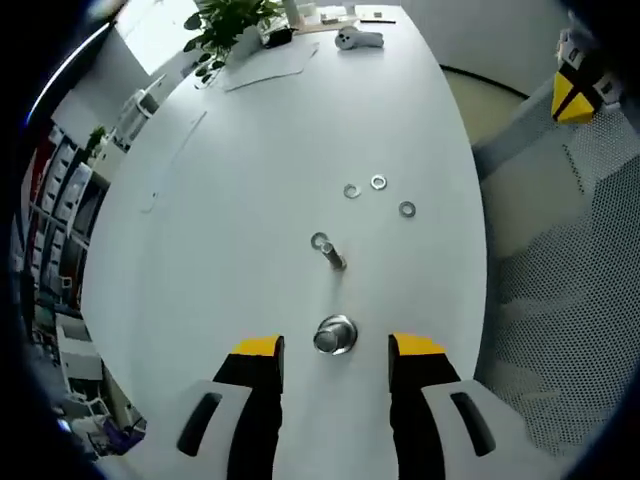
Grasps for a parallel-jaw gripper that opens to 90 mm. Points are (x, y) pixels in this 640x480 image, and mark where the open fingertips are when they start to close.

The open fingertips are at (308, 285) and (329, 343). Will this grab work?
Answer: No

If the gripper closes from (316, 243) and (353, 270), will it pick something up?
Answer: Yes

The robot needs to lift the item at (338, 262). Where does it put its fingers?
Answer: [[322, 279], [345, 237]]

